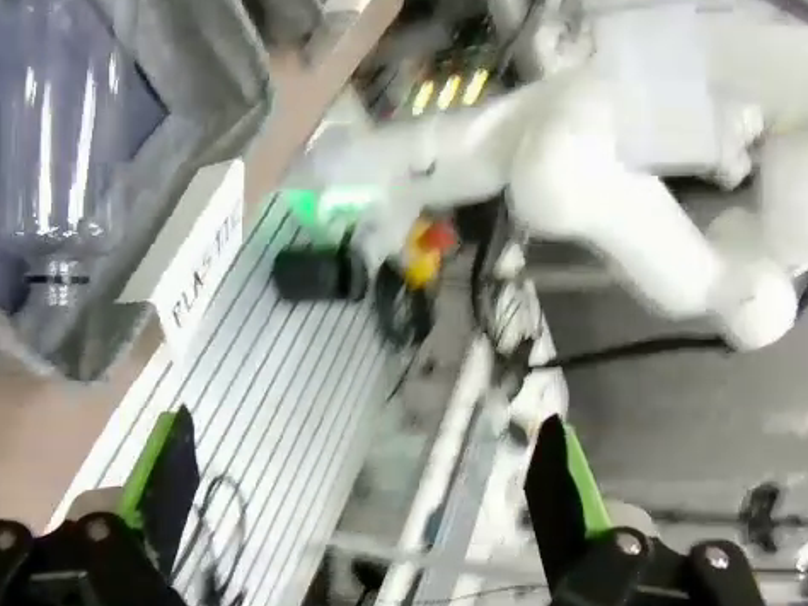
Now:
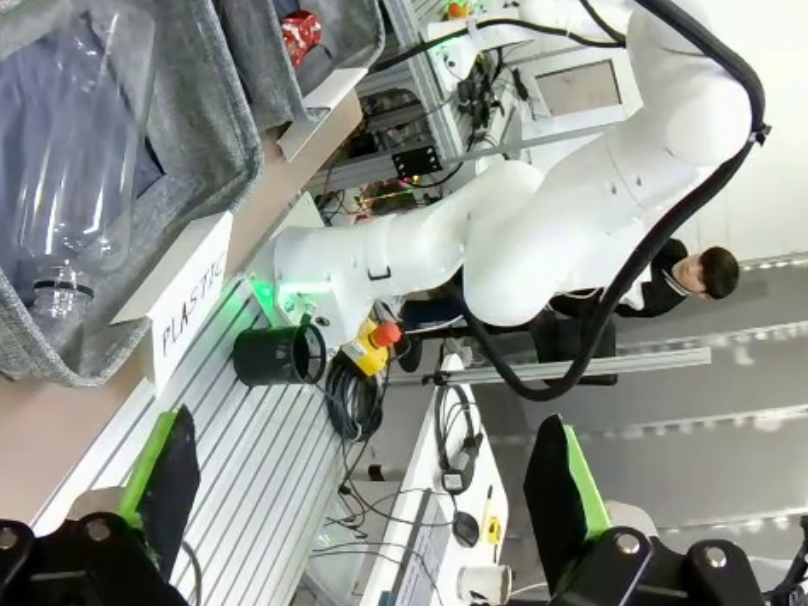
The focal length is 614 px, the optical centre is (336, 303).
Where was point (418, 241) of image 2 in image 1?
[466, 148]
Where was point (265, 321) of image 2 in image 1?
[305, 237]
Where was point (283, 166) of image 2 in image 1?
[309, 79]
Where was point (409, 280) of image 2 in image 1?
[458, 188]
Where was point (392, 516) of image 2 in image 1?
[445, 423]
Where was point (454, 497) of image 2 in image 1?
[508, 401]
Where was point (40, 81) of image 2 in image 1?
[6, 41]
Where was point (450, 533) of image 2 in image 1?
[501, 443]
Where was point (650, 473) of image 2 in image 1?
[711, 359]
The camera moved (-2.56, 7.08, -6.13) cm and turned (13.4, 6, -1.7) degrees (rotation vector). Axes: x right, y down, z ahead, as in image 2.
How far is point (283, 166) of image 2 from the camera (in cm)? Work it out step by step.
Match in image 1: (309, 79)
Lens distortion: too large to triangulate
Depth by eye ≈ 69.4 cm
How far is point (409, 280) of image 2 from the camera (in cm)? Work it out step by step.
Match in image 1: (458, 188)
Lens distortion: small
Without the rotation = (458, 188) rotated by (-13.4, -6, 1.7) degrees = (392, 336)
Parallax in y = 336 - 280 = 56 px
Pixels from centre = 336 - 303 = 33 px
Depth = (focal length × move down - pixels from centre × move ahead) / parallax = (614 × 7.08 - 33 × (-6.13)) / 56 = (4347.12 - (-202.29)) / 56 = 4549.41 / 56 = 81.2 cm
